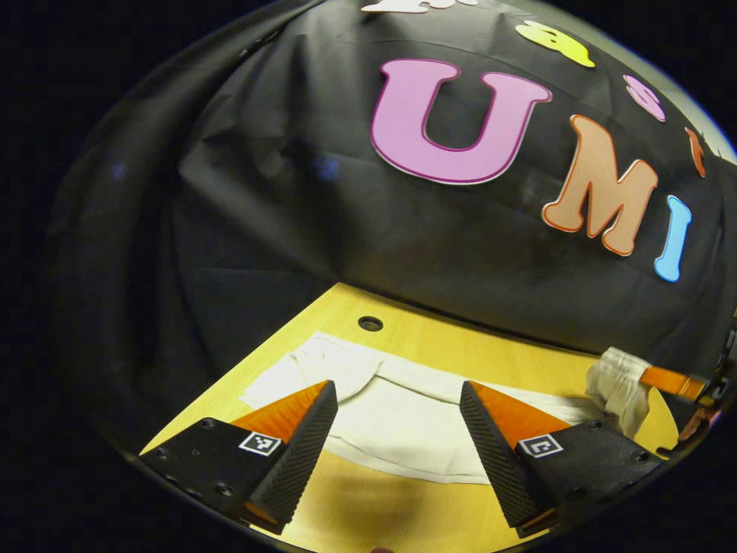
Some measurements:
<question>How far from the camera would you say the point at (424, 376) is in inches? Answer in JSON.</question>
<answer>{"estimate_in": 12.8}</answer>
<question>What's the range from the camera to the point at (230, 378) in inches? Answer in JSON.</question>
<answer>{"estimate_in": 11.2}</answer>
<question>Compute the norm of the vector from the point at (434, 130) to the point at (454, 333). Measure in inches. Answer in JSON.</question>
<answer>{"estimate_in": 16.8}</answer>
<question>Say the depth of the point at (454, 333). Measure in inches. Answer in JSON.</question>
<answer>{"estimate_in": 17.9}</answer>
